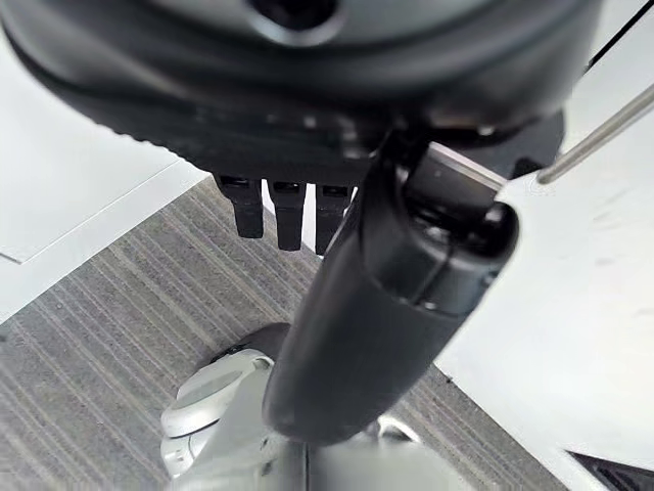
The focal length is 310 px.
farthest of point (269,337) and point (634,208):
point (269,337)
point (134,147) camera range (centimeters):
53.8
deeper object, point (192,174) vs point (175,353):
point (192,174)
